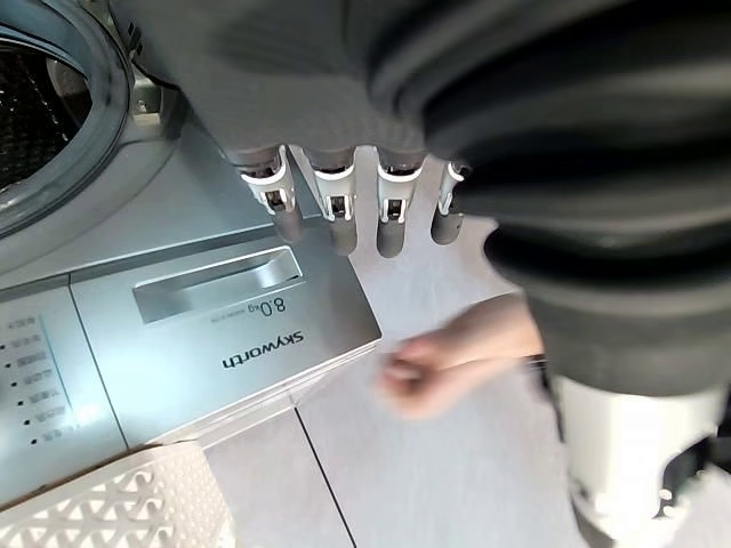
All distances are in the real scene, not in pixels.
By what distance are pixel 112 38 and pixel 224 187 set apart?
0.180 m

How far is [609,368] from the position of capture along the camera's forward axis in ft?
0.198

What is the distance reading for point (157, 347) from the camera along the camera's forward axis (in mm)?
257

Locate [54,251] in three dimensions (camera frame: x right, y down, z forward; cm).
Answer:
(-22.9, -3.4, 25.7)

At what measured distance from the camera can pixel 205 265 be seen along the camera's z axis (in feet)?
0.934

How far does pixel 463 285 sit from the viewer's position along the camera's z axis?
3.127 feet

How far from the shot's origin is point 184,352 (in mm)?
262

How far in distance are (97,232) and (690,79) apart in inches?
13.18

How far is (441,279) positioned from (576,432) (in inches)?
34.00

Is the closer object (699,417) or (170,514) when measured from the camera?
(699,417)

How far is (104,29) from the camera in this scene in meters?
0.322

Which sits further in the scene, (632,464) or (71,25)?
(71,25)

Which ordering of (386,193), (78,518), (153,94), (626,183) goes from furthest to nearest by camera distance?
(153,94) → (78,518) → (386,193) → (626,183)

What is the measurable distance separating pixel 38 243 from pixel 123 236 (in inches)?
2.11

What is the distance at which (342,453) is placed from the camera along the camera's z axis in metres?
0.744

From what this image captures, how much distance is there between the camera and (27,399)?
8.96 inches

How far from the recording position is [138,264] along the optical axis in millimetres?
271

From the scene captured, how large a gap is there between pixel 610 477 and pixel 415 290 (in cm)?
81.9

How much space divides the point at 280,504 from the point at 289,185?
72.2 cm

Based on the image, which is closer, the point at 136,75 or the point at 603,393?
the point at 603,393

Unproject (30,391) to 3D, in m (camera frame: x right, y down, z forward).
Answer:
(-0.221, 0.060, 0.229)

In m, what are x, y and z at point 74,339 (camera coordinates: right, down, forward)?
(-0.204, 0.028, 0.245)

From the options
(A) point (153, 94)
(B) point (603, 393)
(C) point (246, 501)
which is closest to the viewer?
(B) point (603, 393)
